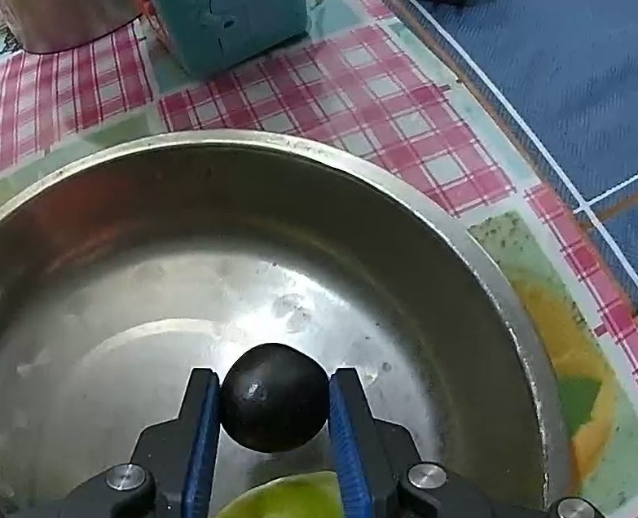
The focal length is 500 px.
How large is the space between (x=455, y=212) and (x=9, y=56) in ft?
1.031

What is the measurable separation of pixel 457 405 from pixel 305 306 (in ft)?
0.202

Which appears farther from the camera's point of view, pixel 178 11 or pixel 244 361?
pixel 178 11

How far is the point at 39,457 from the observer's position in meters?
0.154

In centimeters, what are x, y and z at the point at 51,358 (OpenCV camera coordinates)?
(-10.3, 3.9, 17.2)

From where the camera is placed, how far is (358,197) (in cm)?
15.8

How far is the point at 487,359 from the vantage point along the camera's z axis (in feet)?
0.440

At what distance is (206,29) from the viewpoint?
0.208 metres

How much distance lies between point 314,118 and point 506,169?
8.6 centimetres

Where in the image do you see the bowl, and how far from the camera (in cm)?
[125, 177], 17.5 cm

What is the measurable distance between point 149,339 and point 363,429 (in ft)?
0.349

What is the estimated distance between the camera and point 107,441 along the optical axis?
0.513 feet

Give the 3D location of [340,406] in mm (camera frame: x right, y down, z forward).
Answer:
(5, 32, 105)

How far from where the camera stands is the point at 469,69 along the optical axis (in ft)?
0.725

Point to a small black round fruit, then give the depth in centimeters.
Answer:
[275, 398], 11.6 centimeters

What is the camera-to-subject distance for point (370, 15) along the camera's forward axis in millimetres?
249

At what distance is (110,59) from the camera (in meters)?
0.256

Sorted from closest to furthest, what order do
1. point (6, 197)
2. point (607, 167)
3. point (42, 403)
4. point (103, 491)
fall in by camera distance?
point (103, 491), point (42, 403), point (607, 167), point (6, 197)
